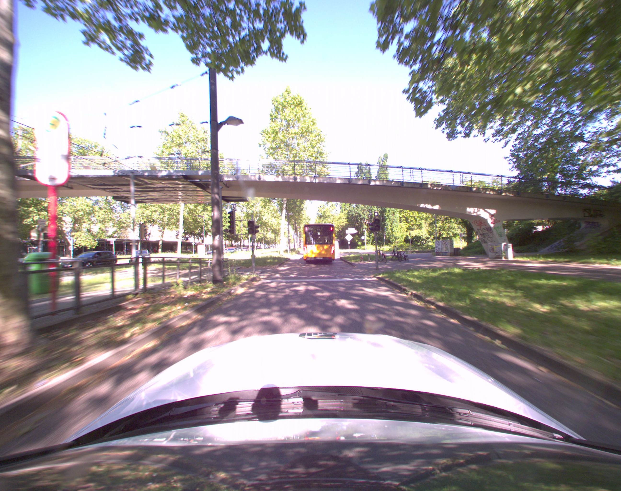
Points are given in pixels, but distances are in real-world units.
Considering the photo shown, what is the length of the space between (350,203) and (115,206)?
1865 inches

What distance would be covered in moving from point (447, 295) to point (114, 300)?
777cm

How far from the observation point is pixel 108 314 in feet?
14.9

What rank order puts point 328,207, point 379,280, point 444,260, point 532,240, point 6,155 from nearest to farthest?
point 6,155 → point 379,280 → point 444,260 → point 532,240 → point 328,207

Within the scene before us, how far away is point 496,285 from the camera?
6.70m

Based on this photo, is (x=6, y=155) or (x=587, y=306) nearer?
(x=6, y=155)

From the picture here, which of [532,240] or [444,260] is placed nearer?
[444,260]

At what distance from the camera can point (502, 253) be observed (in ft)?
48.5

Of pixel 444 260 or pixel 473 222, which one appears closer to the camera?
pixel 444 260

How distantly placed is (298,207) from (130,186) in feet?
125

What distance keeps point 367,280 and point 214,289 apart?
19.6 ft

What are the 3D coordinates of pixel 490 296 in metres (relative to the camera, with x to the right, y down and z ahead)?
(4.11, 1.21, 5.45)

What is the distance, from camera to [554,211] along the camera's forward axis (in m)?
16.8

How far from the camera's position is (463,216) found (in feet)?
56.6

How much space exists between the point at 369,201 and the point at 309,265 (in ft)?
22.2

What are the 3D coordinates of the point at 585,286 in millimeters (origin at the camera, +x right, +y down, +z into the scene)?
(6646, 1020, 5713)

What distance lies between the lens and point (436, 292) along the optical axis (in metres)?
6.12

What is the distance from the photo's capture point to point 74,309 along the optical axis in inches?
164

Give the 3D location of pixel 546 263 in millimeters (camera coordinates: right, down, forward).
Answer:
(11380, 915, 11395)

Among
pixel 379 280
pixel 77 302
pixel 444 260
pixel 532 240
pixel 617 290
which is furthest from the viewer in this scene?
pixel 532 240

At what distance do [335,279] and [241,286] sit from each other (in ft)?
13.8

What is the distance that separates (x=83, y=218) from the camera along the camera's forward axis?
39.1 metres

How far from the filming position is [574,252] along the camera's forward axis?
14.4m
